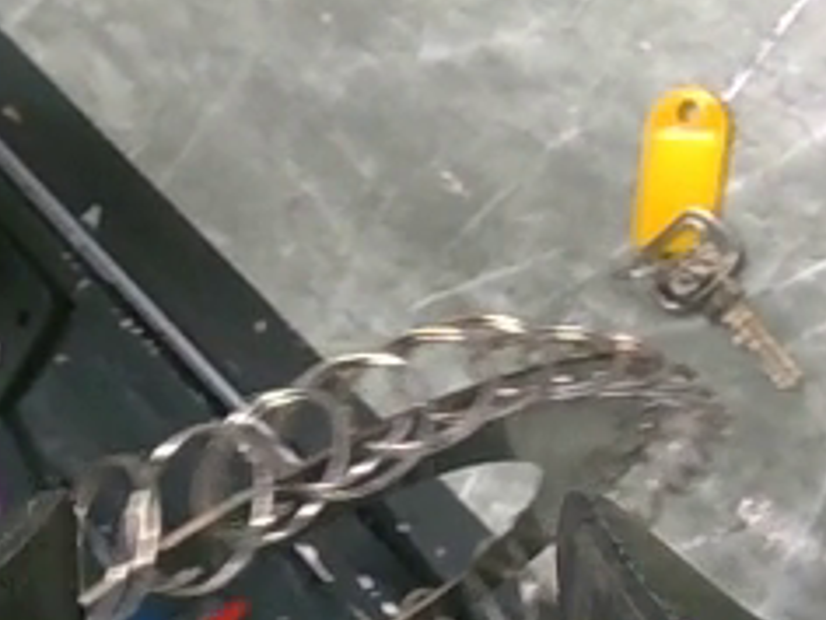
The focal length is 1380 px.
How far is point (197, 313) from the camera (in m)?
0.46
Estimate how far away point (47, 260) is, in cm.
49.0
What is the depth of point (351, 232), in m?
0.42
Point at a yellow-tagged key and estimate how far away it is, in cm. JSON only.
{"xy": [691, 127], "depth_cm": 35.9}
